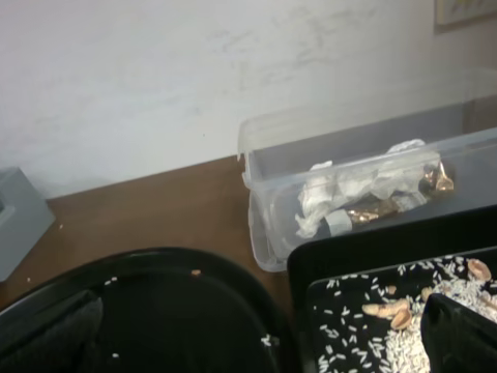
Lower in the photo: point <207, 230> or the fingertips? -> The fingertips
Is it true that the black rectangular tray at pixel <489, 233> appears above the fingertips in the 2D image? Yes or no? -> Yes
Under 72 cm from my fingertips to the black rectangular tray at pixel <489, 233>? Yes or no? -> Yes
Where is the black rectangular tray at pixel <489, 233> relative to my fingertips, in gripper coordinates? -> Right: 20.6 cm, down: 9.3 cm, forward: 18.5 cm
